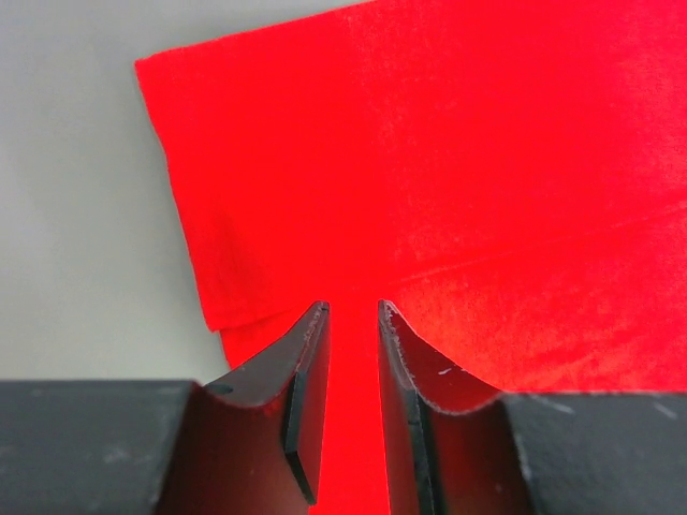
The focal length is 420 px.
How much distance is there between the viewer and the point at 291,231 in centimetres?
21.7

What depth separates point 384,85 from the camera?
204 millimetres

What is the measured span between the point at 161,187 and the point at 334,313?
0.365ft

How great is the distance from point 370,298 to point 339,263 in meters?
0.026

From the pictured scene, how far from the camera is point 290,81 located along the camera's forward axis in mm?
203

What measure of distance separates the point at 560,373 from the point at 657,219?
0.098 m

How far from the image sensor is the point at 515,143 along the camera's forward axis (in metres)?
0.211

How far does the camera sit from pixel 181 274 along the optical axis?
222 millimetres

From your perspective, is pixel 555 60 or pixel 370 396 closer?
pixel 555 60

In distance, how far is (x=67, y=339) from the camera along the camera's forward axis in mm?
229

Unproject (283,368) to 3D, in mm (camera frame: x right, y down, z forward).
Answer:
(-13, 23, 87)

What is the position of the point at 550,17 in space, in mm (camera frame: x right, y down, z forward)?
(97, -116, 200)

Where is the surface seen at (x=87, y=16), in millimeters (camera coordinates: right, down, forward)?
(-126, -116, 199)

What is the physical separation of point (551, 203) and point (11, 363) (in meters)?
0.307

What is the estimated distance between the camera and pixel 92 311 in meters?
0.226

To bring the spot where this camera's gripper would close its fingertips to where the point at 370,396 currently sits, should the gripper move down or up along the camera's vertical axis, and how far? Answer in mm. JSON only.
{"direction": "down", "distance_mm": 59}

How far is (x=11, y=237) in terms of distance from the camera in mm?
219

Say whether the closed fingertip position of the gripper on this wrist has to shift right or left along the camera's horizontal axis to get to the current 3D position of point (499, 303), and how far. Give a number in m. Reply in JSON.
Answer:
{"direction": "right", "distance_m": 0.081}

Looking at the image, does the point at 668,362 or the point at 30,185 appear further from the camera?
the point at 668,362

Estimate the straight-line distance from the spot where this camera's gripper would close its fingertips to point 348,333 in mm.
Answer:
82

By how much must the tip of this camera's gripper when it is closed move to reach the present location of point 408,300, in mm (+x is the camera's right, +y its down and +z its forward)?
(31, 4, 76)

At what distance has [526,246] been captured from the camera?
0.725 feet

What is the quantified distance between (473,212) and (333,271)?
79mm
